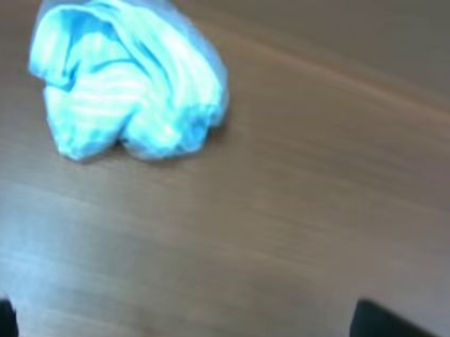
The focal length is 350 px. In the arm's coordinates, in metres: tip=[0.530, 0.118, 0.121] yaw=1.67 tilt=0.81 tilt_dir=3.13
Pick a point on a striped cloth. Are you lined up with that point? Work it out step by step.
Striped cloth: at (125, 62)
Where the gripper would land if lowered straight down: (160, 318)
Offset right in the picture ~ -0.030 m
Offset up in the picture ~ 0.163 m
Picture right, in the arm's axes = (cos(yaw), sin(yaw)) = (cos(1.67), sin(1.67)) = (-0.099, 0.995)
Picture up, in the arm's axes = (-sin(yaw), cos(yaw)) = (-0.995, -0.099)
Move = offset right * picture right + offset up * picture up = -0.030 * (-0.099, 0.995) + 0.163 * (-0.995, -0.099) = (-0.159, -0.046) m
Goal = tip + move = (0.530, 0.118) + (-0.159, -0.046) = (0.371, 0.072) m
Length of the move = sqrt((-0.159)**2 + (-0.046)**2) = 0.166 m
Lined up (within 0.02 m)? 0.166 >= 0.02, so no
